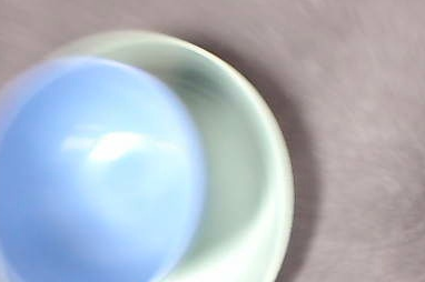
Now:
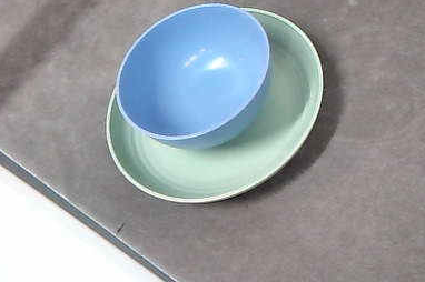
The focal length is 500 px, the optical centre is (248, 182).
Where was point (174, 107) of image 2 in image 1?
[76, 209]
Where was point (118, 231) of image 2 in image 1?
out of view
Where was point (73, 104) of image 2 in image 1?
out of view
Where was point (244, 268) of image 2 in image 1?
out of view
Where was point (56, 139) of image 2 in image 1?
out of view
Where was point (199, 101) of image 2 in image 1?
[112, 192]
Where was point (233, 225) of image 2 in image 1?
out of view
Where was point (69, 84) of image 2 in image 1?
out of view
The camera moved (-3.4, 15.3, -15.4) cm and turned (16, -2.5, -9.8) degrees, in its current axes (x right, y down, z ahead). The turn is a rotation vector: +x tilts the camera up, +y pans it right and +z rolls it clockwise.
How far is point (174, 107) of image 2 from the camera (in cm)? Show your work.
In image 1: (76, 209)
Lens distortion: small
Corrected for the turn = (76, 209) rotated by (-16, 2.5, 9.8) degrees = (78, 323)
Shift in y = 323 - 107 = 216 px
Pixels from centre = 323 - 182 = 141 px
Depth = (focal length * move down - pixels from centre * move ahead) / shift = (500 * 15.3 - 141 * (-15.4)) / 216 = (7650 - (-2171.4)) / 216 = 9821.4 / 216 = 45.5 cm
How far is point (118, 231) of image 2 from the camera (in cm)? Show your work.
In image 1: out of view, so can't triangulate
Depth ≈ 43.2 cm
